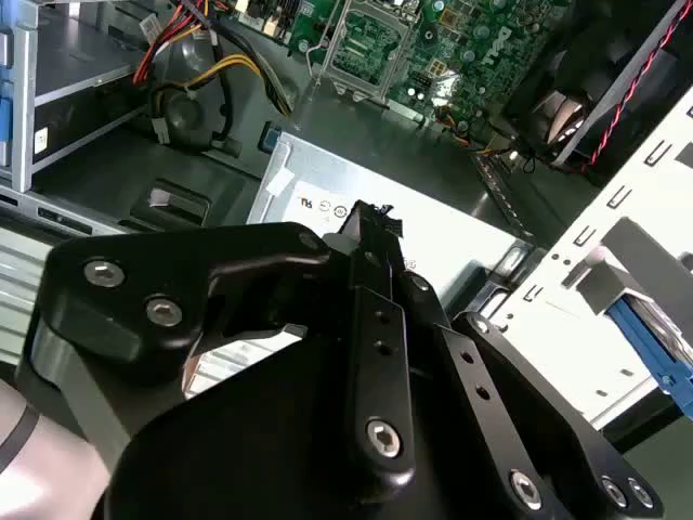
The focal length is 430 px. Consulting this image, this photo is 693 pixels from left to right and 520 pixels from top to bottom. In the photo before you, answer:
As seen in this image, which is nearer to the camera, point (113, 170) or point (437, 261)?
point (437, 261)

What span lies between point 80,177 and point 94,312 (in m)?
0.237

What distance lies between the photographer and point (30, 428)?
1.264ft

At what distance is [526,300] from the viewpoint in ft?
0.716

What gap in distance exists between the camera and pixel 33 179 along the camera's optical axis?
0.234 meters

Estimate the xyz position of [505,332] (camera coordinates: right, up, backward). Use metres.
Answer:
(0.086, -0.040, -0.230)

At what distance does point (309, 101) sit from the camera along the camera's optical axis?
0.249m

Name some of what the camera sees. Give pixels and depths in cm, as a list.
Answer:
- disk (653, 349): 32.8 cm

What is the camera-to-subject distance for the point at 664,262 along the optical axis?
1.058ft

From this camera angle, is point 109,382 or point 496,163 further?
point 496,163

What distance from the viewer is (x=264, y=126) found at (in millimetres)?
339

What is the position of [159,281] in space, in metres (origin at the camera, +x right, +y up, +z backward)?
(-0.033, -0.004, -0.077)

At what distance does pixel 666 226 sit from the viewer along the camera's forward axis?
0.374m

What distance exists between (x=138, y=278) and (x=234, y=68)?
285 mm

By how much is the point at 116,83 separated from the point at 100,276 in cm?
24.4

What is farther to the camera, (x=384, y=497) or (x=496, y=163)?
(x=496, y=163)

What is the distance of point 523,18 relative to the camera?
0.281 m

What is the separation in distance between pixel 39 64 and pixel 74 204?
0.079 metres
